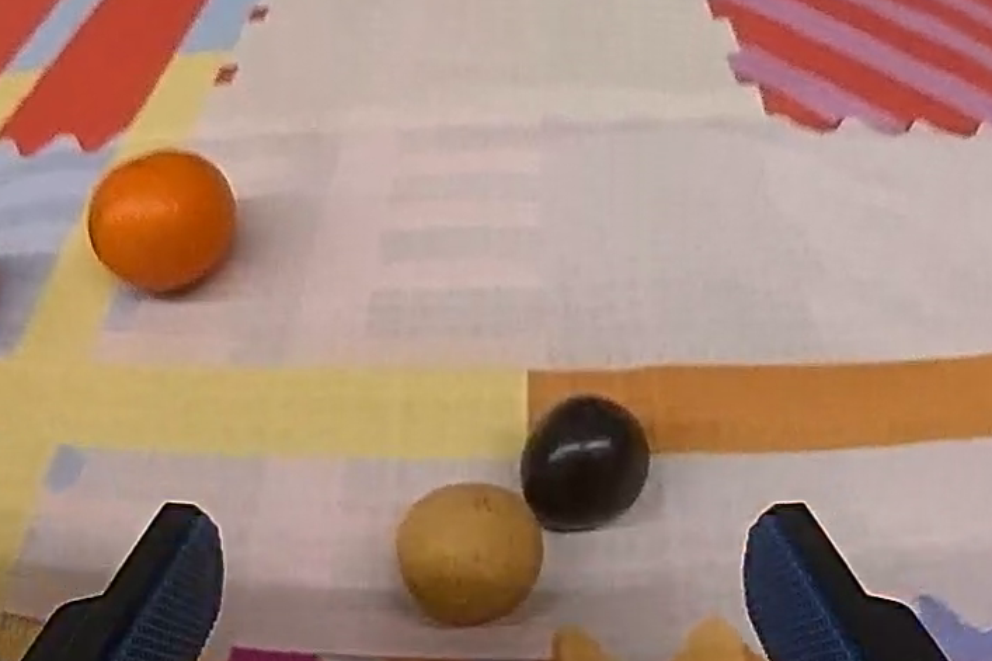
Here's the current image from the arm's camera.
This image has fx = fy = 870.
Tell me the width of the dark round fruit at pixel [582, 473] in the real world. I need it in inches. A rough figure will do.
1 in
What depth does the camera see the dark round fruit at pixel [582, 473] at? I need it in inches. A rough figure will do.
6 in
